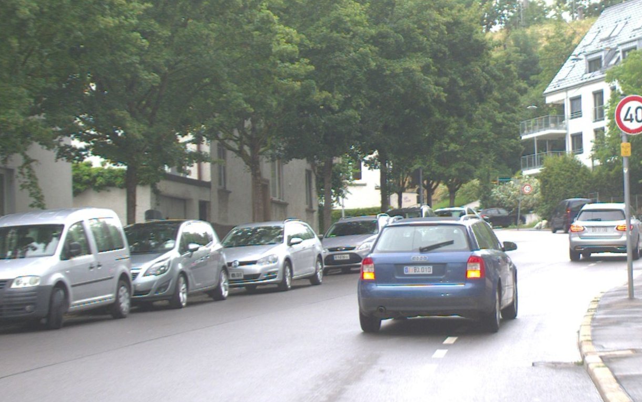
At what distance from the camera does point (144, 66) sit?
3459cm

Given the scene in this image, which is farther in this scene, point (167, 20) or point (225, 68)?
point (225, 68)

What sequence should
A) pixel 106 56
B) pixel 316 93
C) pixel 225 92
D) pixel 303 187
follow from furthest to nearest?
pixel 303 187, pixel 316 93, pixel 225 92, pixel 106 56

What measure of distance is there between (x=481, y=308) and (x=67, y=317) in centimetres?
778

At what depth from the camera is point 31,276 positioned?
86.1 feet

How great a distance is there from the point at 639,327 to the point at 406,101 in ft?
125

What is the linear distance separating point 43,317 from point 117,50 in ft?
30.5

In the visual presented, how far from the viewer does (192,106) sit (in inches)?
1577

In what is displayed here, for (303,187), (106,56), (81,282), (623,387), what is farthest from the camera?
(303,187)

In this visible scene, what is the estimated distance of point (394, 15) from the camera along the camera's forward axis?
52733 mm

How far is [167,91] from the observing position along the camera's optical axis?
3886cm

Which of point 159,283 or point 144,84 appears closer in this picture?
point 159,283

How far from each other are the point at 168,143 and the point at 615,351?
74.2 feet

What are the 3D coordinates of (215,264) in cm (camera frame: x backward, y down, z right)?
(-3289, 115, -193)

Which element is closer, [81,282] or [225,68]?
[81,282]

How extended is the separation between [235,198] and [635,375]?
1571 inches

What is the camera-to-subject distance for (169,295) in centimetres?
3166

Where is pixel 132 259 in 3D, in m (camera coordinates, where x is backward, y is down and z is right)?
(-29.06, 0.94, -3.03)

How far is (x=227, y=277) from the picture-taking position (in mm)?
33837

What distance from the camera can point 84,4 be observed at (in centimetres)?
2985

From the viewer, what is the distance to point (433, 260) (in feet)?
69.3

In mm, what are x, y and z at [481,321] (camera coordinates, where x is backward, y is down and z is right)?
(-21729, 1435, 1939)

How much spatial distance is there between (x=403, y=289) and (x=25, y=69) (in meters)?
11.8
